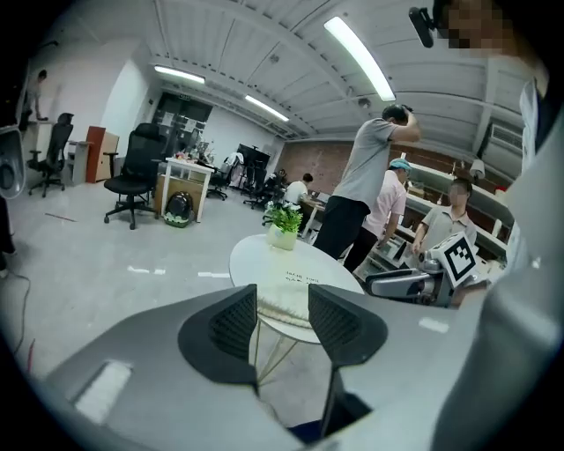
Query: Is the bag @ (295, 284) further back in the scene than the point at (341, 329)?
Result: Yes.
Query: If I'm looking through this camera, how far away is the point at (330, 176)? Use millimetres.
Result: 3258 mm.
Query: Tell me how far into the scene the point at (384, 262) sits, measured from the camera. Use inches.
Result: 60.9 in.
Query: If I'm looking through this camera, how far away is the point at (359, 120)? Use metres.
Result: 2.372 m.
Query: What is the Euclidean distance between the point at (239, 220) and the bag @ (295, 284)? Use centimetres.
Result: 229.3 cm.
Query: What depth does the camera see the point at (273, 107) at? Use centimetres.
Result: 303.2 cm.
